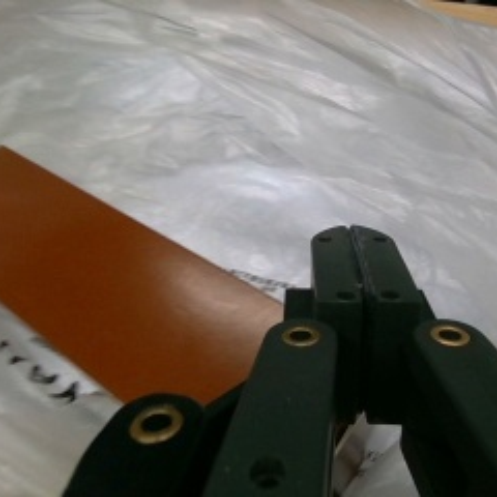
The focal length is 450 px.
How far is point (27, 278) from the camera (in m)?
0.147
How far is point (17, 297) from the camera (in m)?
0.143
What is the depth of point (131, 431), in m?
0.056
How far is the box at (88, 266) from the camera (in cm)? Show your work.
Physical span ≈ 4.9 cm
Endpoints: (46, 339), (119, 214)
Apparent span = √((119 − 46)² + (339 − 214)²) = 145 px
Distance = focal length × physical span ÷ apparent span = 450 × 4.9 ÷ 145 = 15.2 cm
